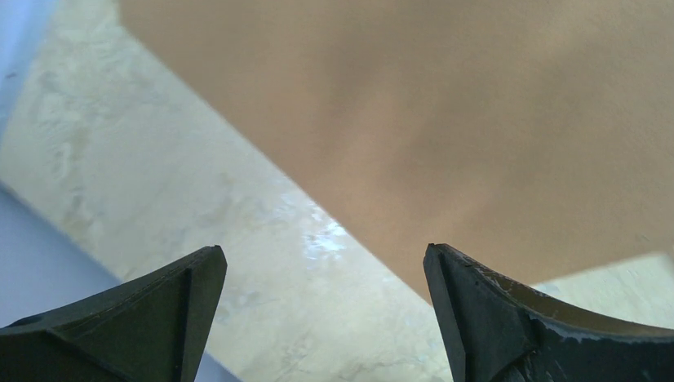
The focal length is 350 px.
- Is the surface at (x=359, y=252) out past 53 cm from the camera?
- No.
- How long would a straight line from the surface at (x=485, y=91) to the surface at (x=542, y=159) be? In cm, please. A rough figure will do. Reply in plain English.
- The distance is about 7 cm.
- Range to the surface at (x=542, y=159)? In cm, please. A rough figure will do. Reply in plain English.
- 28 cm, roughly.
